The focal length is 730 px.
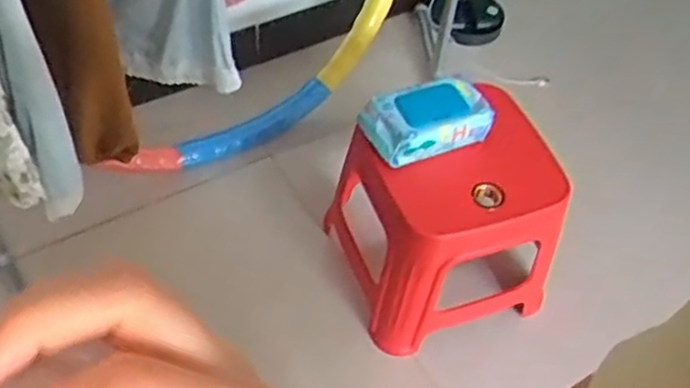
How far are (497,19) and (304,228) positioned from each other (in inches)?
28.52

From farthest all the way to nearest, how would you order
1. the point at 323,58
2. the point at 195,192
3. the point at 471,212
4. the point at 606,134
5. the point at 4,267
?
1. the point at 606,134
2. the point at 323,58
3. the point at 195,192
4. the point at 4,267
5. the point at 471,212

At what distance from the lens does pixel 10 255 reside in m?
1.159

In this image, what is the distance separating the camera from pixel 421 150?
1003 millimetres

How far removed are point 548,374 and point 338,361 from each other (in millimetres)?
412

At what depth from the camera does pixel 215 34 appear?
88.5cm

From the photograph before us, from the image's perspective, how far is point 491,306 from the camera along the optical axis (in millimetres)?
1120

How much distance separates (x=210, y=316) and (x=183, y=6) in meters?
0.625

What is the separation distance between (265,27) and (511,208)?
0.714 metres

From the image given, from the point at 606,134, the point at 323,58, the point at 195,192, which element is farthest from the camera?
the point at 606,134

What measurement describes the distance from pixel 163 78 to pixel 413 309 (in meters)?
0.490

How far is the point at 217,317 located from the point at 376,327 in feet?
1.052

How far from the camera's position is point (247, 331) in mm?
1308

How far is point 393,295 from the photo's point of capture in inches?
43.21

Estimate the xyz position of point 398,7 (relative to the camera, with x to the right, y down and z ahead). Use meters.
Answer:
(0.128, -0.448, 1.755)

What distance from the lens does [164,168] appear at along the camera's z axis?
4.185ft

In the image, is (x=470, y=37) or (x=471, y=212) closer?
(x=471, y=212)

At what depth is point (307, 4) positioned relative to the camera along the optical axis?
1497 mm

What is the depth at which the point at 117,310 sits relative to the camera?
18.6 cm

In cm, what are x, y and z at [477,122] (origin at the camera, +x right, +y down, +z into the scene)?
(18.4, -9.9, 101.4)

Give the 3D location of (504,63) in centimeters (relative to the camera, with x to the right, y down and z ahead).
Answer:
(32.3, -26.5, 148.0)

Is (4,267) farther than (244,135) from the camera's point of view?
No
